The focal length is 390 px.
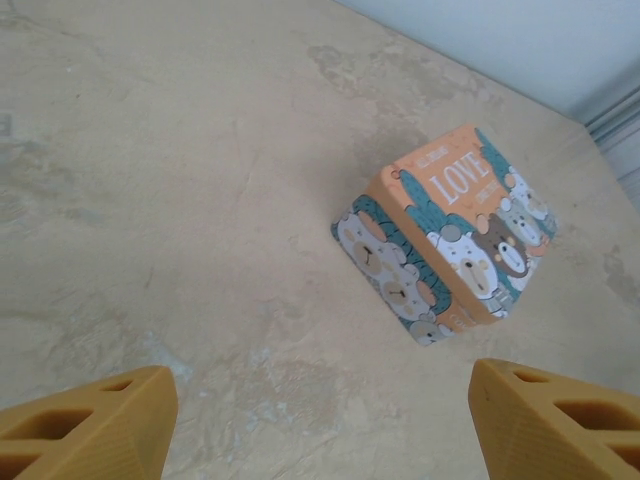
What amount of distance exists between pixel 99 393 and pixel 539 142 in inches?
28.25

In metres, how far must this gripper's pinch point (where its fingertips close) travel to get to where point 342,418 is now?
0.17

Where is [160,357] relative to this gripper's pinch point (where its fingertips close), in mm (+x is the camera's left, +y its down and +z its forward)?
(88, 30, 121)

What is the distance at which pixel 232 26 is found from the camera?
39.1cm

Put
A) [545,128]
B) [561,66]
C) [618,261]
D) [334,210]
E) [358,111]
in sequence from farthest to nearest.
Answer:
[561,66]
[545,128]
[618,261]
[358,111]
[334,210]

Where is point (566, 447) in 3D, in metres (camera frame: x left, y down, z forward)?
(-0.038, 0.032, 0.059)

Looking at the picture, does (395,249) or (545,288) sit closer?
(395,249)

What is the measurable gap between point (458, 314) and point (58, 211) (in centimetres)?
25.8

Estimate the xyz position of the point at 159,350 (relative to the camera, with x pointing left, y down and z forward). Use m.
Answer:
(0.087, 0.061, 0.216)

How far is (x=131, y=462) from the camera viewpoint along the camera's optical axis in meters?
0.07

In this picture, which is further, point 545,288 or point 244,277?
point 545,288

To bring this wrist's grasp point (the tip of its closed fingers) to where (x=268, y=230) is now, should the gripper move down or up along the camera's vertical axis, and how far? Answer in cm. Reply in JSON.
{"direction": "up", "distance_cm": 4.2}

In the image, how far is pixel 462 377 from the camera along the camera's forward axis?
1.021ft

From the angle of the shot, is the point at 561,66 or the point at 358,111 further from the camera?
the point at 561,66

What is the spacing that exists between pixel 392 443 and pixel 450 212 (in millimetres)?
162

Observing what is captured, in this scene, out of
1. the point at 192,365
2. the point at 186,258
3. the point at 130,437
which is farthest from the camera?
the point at 186,258

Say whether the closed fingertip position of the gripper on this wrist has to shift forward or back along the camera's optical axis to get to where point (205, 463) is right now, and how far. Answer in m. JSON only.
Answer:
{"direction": "forward", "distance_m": 0.107}

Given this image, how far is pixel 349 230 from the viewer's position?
11.90 inches

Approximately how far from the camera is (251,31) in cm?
40.1

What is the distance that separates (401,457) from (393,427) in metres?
0.02

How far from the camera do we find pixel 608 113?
2.713ft

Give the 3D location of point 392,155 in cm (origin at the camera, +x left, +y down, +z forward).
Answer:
(-8.0, -8.9, 41.5)

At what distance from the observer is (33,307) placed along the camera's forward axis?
7.76 inches

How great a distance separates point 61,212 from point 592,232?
2.121 feet

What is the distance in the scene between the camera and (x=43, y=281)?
20.5 centimetres

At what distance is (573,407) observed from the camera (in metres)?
0.07

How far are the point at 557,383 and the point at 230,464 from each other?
0.18m
